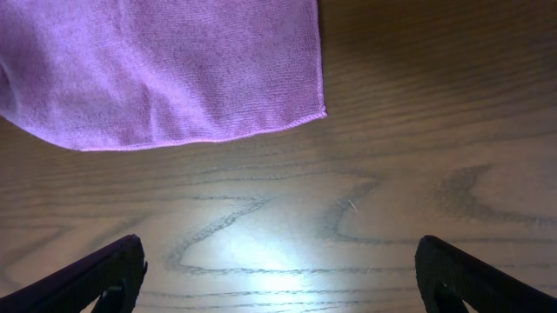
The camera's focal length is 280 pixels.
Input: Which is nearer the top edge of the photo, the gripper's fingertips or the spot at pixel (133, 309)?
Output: The gripper's fingertips.
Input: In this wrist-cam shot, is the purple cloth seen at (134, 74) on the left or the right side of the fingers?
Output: Left.
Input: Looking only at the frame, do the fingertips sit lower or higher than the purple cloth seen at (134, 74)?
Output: Lower.
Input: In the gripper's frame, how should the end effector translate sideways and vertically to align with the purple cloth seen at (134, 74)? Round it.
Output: Left: 11 cm / up: 4 cm.
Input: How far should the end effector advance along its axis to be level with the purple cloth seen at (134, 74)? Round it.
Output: 16 cm.
